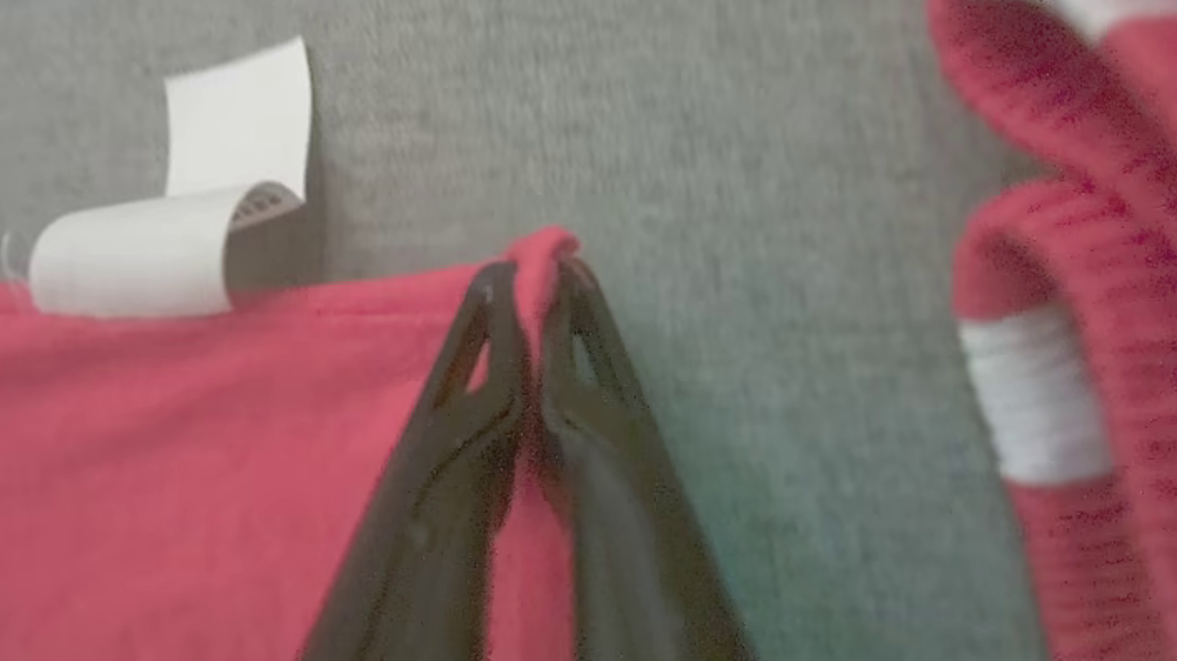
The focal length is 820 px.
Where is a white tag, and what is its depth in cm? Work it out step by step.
Pixel: (125, 257)
Opposite edges: (99, 315), (307, 61)
Size in pixels = √((307 − 99)² + (315 − 61)²) = 328 px
Actual size ≈ 4.9 cm
Distance from the camera = focal length × actual size ÷ size in pixels = 820 × 4.9 ÷ 328 = 12.3 cm
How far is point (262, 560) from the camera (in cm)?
10.4
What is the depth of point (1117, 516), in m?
0.084
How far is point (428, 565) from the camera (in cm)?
6.5
